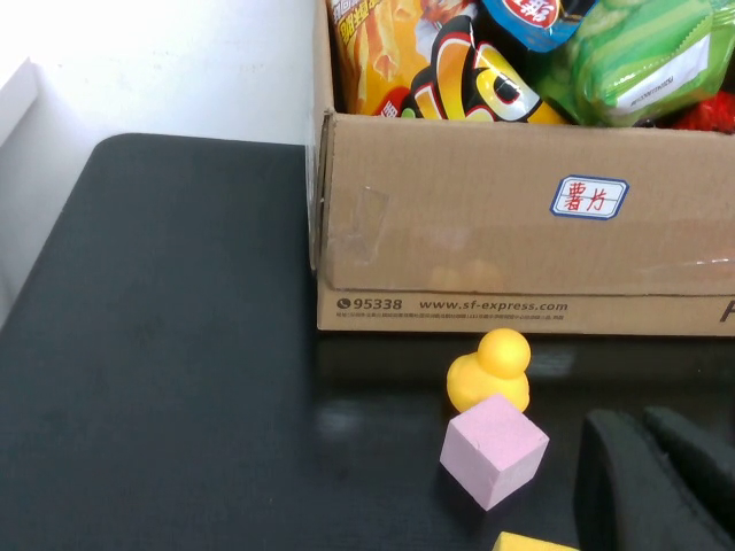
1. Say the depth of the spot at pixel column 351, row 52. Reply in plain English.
Measured from the camera, the spot at pixel column 351, row 52 is 17.9 in away.
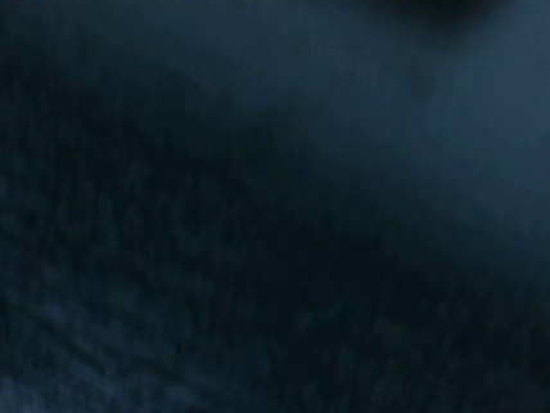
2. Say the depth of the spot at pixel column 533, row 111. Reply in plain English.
Measured from the camera, the spot at pixel column 533, row 111 is 16.7 in away.
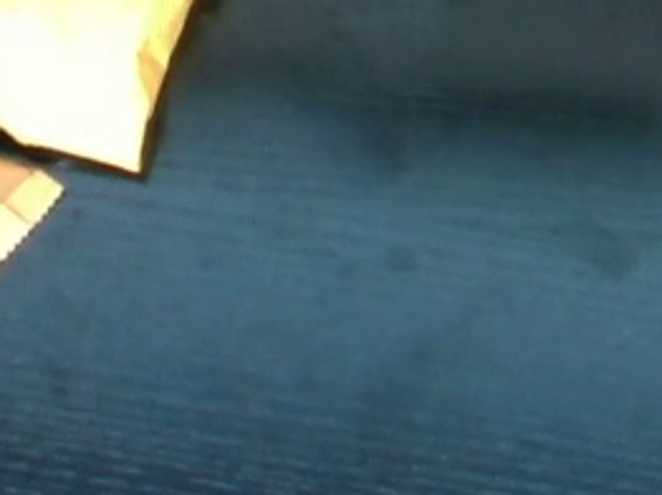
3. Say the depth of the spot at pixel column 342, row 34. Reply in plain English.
Measured from the camera, the spot at pixel column 342, row 34 is 20.2 in away.
